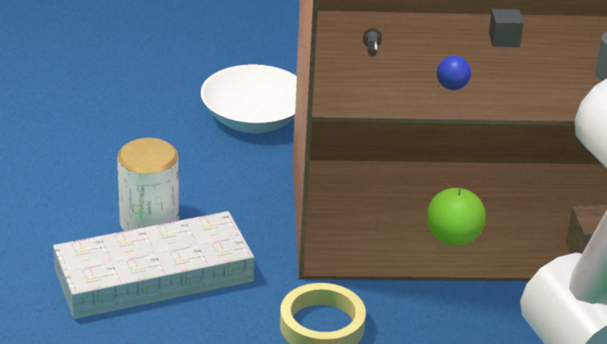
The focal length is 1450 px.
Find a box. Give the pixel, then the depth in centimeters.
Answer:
[152, 264], 171.2 centimeters

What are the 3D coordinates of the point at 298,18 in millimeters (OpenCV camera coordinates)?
(-8, -243, 2288)

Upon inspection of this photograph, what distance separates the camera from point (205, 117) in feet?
6.711

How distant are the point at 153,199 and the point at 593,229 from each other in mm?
538

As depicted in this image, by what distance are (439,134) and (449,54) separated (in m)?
0.212

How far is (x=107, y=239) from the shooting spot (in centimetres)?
174.8

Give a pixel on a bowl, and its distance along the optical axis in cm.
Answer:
(251, 97), 207.8 cm

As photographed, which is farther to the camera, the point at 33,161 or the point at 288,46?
the point at 288,46

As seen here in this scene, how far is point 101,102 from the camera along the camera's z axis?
206.6 centimetres

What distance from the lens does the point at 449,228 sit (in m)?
1.781

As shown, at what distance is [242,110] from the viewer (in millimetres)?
2057

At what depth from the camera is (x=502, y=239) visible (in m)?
1.834

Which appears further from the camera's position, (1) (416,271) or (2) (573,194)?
(2) (573,194)

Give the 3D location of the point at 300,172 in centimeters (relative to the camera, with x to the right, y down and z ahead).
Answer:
(-0.4, 0.0, 175.5)

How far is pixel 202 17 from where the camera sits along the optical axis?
7.470 feet

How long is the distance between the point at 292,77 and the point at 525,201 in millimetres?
387

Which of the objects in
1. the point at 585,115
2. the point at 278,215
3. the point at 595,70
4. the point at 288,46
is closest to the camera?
the point at 585,115

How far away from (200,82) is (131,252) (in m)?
0.455

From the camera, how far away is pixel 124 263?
5.615ft
